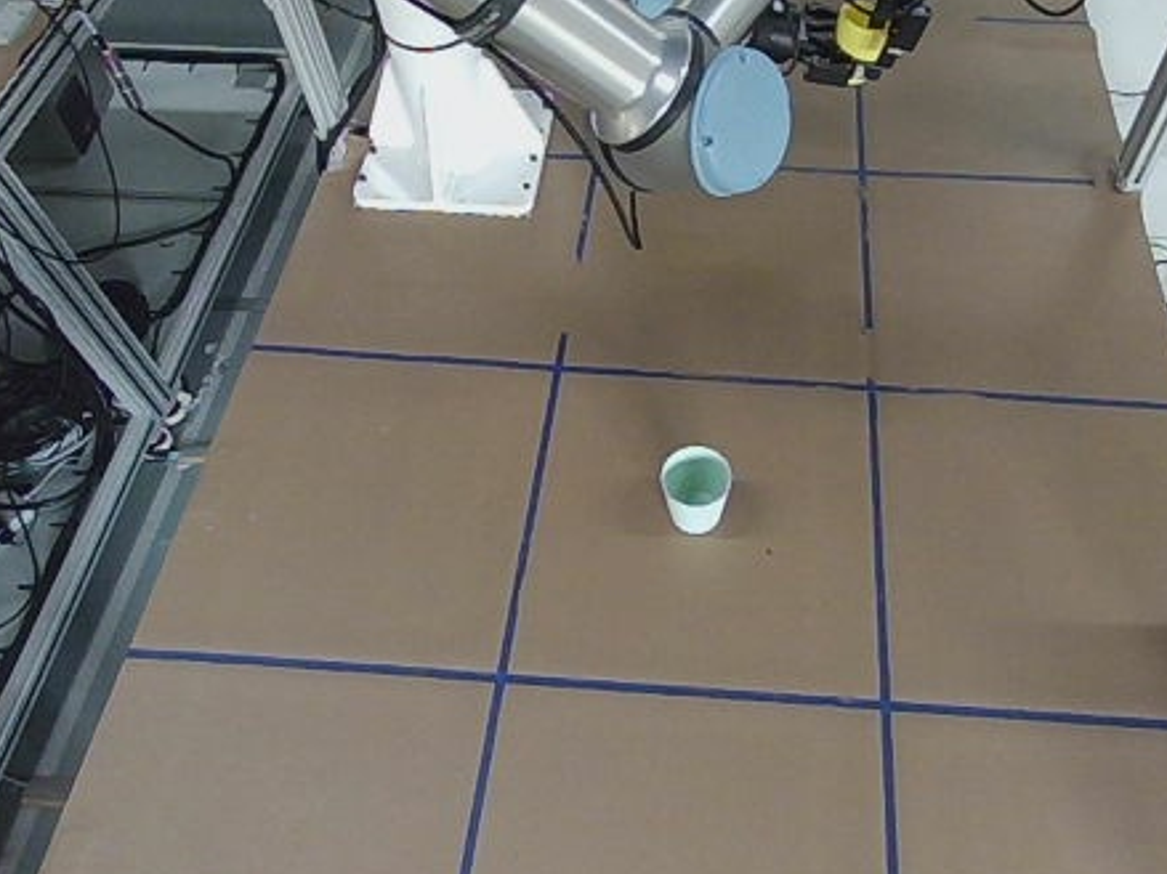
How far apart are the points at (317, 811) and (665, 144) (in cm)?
71.0
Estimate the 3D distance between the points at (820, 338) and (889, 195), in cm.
29.7
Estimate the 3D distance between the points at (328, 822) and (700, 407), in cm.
60.4
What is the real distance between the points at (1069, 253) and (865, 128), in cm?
37.0
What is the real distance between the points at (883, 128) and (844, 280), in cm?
32.4
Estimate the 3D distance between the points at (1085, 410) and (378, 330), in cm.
90.9
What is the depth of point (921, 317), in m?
1.304
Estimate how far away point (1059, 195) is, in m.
1.442
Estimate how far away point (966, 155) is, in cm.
149.3
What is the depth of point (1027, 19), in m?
1.687
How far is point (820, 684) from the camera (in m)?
1.021
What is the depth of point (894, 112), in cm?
154.5
